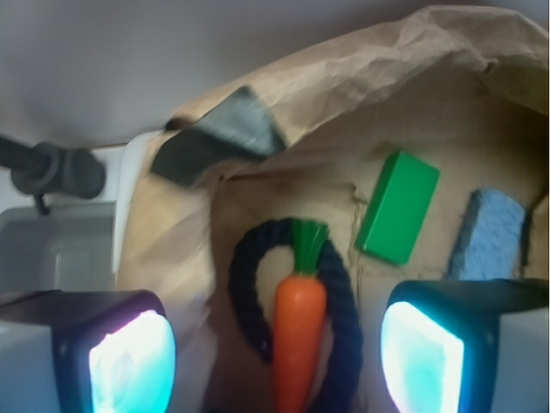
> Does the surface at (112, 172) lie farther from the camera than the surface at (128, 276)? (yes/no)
Yes.
